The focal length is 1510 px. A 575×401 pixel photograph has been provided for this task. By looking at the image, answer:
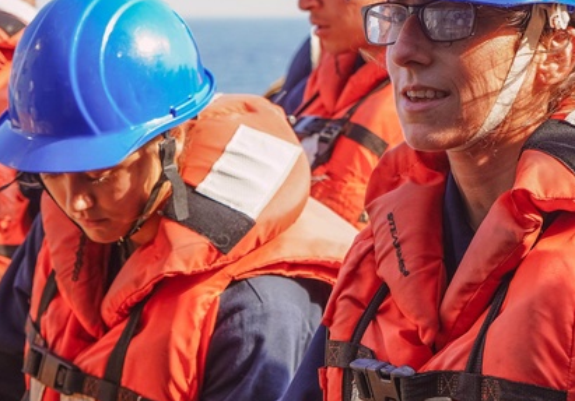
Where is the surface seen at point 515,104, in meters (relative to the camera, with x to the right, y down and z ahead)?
(0.32, -0.14, 2.14)

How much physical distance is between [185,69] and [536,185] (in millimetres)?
1050

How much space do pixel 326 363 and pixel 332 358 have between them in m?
0.03

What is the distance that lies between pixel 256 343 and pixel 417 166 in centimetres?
56

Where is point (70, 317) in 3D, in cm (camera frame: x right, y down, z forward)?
(-42, 23, 290)

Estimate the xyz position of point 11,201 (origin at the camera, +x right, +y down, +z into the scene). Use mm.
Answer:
(-772, 5, 4257)

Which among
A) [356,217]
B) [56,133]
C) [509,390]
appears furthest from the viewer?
[356,217]

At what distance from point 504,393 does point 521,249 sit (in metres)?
0.20

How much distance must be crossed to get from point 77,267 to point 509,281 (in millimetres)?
1130

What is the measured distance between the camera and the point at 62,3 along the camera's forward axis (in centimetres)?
275

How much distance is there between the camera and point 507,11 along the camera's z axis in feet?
6.89

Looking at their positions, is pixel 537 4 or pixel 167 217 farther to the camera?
pixel 167 217

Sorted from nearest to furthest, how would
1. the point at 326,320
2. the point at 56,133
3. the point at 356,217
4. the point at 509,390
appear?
the point at 509,390, the point at 326,320, the point at 56,133, the point at 356,217

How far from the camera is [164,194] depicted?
9.31 feet

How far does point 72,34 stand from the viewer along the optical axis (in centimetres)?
271

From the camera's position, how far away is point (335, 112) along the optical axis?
4.63 metres

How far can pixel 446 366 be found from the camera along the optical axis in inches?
78.8

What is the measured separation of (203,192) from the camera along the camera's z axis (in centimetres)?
284

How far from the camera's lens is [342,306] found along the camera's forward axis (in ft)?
7.36

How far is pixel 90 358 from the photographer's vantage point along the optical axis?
9.25 feet

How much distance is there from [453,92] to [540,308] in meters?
0.35

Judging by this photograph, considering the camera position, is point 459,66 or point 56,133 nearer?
point 459,66

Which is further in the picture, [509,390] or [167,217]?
[167,217]
